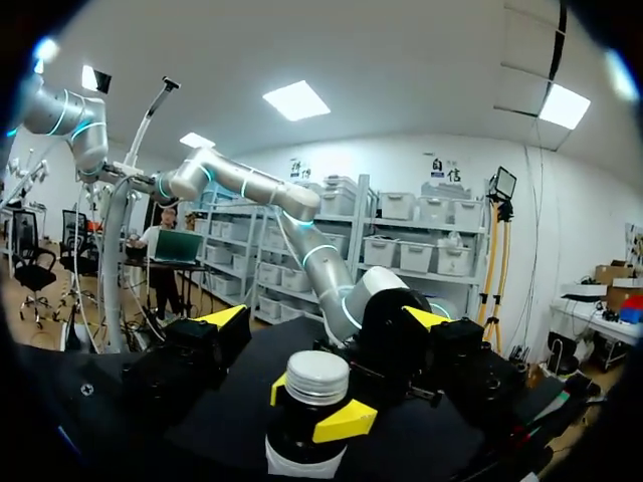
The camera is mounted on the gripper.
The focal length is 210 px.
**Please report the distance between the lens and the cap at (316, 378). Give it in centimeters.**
10.2

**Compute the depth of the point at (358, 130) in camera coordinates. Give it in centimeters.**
248.9

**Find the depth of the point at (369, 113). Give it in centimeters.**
212.7

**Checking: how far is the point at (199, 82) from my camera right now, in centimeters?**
169.8

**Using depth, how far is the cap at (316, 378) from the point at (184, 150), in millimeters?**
5161

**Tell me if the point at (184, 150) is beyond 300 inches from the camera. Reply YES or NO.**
NO

